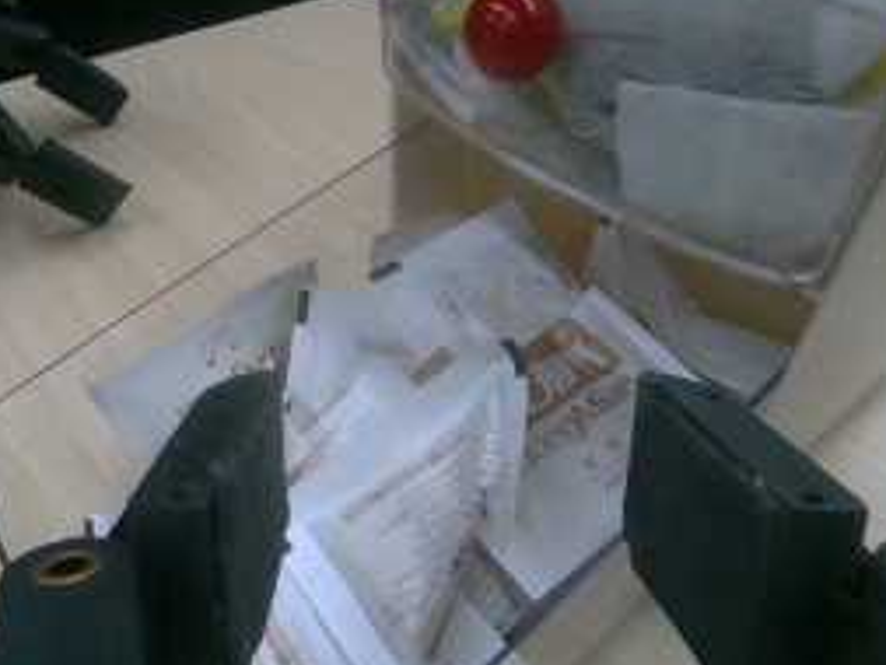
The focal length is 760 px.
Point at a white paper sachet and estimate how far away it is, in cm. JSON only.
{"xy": [236, 344], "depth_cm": 20.6}
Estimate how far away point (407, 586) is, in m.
0.148
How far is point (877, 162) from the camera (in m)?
0.115
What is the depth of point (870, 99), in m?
0.111
